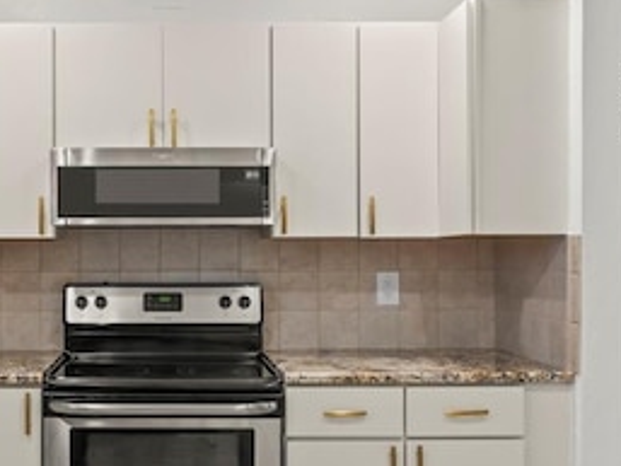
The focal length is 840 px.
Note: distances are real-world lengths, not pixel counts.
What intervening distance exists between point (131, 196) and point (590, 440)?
1.67 meters

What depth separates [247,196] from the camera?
2.90 m

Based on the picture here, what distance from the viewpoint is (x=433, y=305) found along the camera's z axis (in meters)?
3.35

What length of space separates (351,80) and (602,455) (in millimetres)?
1474

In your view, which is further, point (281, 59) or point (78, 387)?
point (281, 59)

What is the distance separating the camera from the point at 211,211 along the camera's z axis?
2880 millimetres

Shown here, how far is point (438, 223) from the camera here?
10.0 feet

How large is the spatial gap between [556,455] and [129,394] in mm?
1365

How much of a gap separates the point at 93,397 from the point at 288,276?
100 centimetres

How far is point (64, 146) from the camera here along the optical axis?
2.87 metres

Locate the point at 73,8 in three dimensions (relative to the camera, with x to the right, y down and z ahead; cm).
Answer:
(-91, -86, 316)

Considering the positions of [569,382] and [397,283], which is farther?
[397,283]

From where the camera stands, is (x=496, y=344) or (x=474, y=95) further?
(x=496, y=344)

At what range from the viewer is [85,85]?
2897 millimetres

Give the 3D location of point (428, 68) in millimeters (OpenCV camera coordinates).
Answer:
(400, -573, 3062)

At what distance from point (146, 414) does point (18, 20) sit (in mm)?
1615

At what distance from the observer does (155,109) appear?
2.93m

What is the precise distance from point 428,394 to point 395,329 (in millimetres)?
641

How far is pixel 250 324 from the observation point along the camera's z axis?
3.10m

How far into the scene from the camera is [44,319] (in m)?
3.13

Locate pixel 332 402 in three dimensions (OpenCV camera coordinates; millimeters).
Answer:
(61, 537, 2660)
